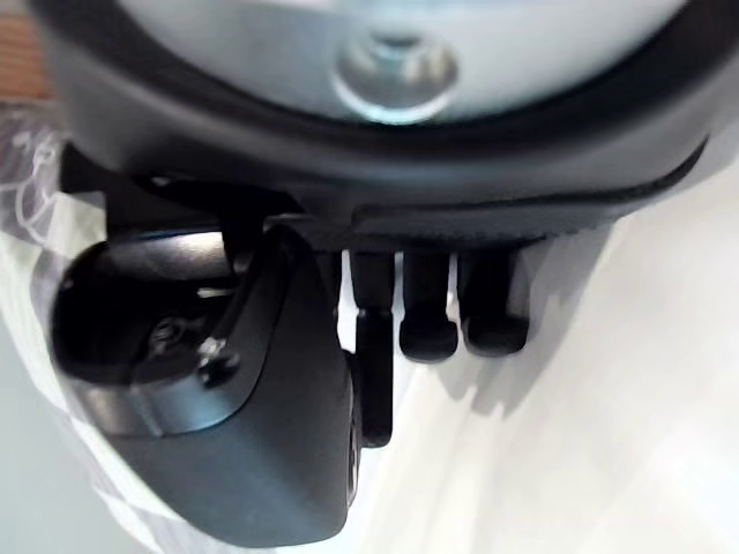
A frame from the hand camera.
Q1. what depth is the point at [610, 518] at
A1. Depth: 8.4 cm.

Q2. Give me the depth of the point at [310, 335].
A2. 6.4 cm.

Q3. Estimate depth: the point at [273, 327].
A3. The camera is 5.6 cm from the point at [273, 327].

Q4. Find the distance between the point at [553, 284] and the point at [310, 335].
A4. Approximately 7.6 cm.

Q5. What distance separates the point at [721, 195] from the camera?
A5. Roughly 7.2 cm from the viewpoint.

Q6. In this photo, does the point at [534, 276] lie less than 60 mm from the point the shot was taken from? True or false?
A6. false

